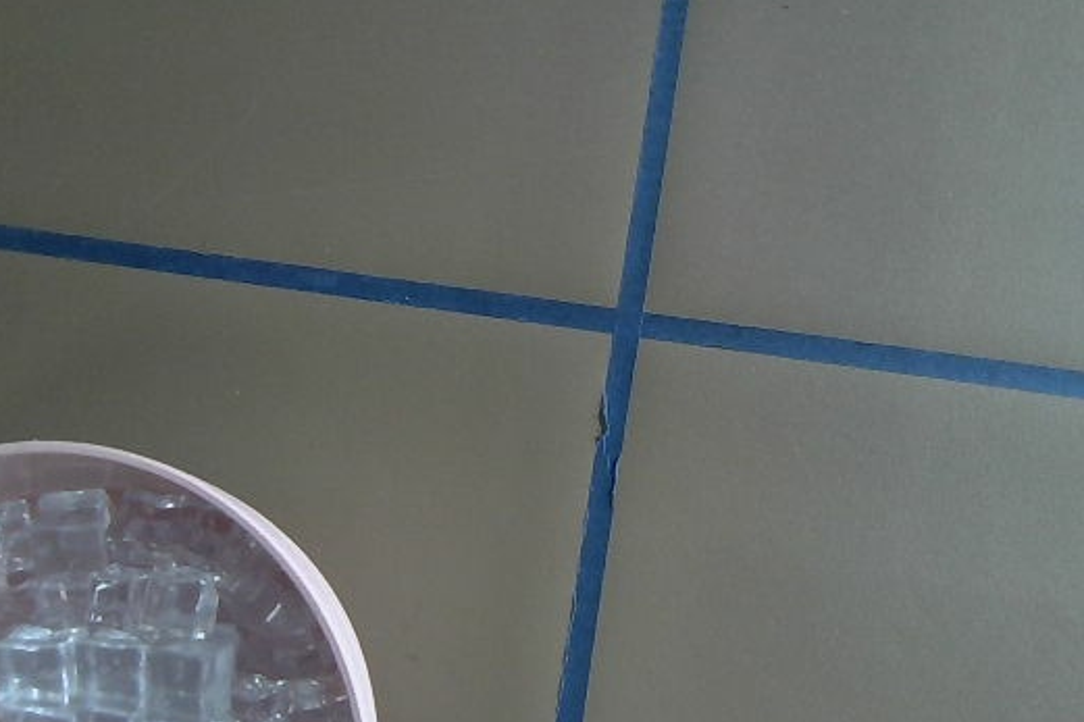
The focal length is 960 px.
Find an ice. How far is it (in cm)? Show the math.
Location: (30, 660)
Endpoints: (30, 626), (34, 703)
Size in the image = sqrt((34 - 30)^2 + (703 - 626)^2) = 77 px
Real size: about 2.5 cm
Depth = focal length * real size / size in the image = 960 * 2.5 / 77 = 31.2 cm
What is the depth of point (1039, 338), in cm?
36.4
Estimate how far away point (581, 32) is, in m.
0.384
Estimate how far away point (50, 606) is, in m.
0.329
